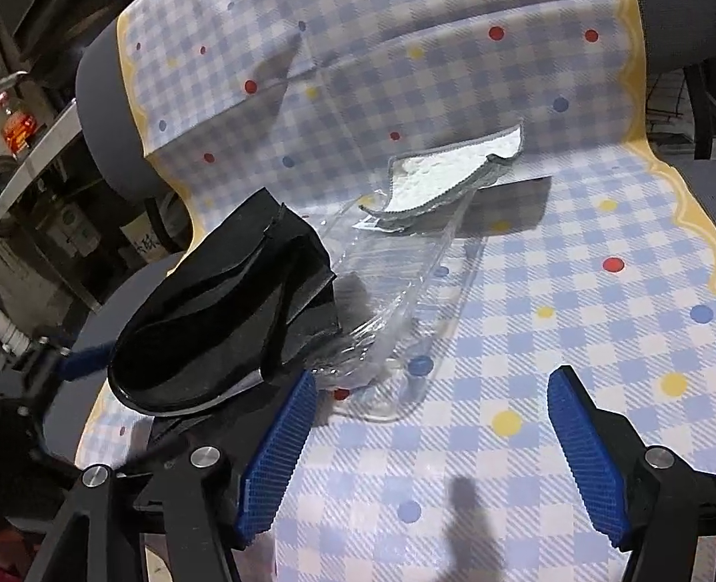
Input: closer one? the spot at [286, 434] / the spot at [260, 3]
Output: The spot at [286, 434]
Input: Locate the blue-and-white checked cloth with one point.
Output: [593, 323]
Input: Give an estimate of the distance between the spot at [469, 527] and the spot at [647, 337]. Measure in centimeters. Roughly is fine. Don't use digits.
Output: Fourteen centimetres
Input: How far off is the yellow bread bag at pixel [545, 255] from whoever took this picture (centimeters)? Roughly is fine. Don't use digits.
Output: Can't see any yellow bread bag
